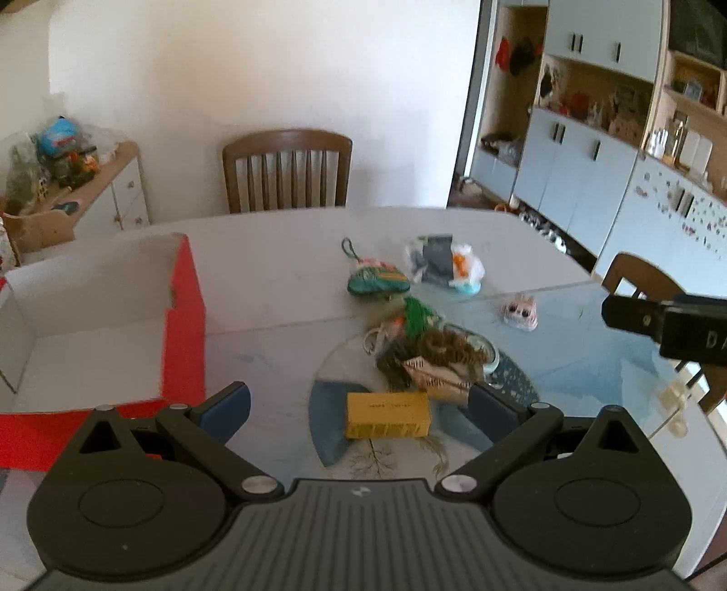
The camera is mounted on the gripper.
[INFO] larger camera distance the table near column 273, row 273 or the red-sided cardboard box near column 184, row 328: the table
[INFO] farther one between the round blue mat near column 514, row 378 and the green patterned pouch near column 377, row 280: the green patterned pouch
[INFO] camera-to-spot at column 450, row 288 distance: 45.6 cm
[INFO] closer: the yellow box near column 387, row 415 or the spot at column 295, row 373: the yellow box near column 387, row 415
